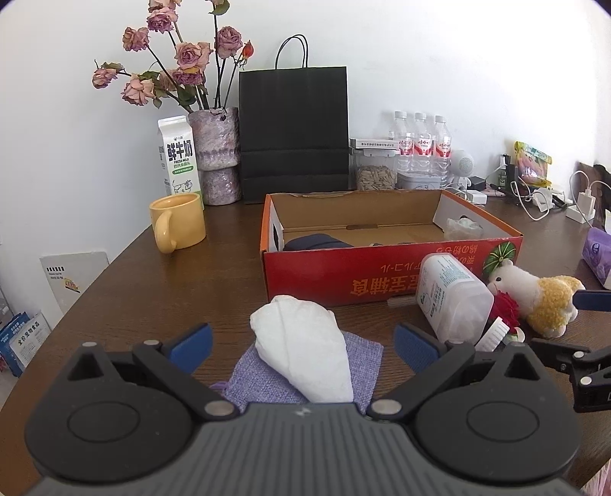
Input: What's the z-distance of the surface at (x=89, y=148) from the camera in cm? Reply in plain English.
Output: The surface at (x=89, y=148) sits about 67.8 centimetres away.
Input: Determine the distance from the brown wooden counter seen at (x=198, y=275) to the white milk carton seen at (x=177, y=157). I need it in cm. Reply in plain English.
Output: Around 33.7 centimetres.
Input: Distance, the black paper bag seen at (x=294, y=134) to the surface at (x=448, y=247) in cm? Reply in plain English.
Output: 46.9 centimetres or so.
Input: Which one is closer to the lens, the white folded cloth seen at (x=301, y=343) or the yellow mug seen at (x=177, y=221), in this image? Reply in plain English.
Output: The white folded cloth is closer to the camera.
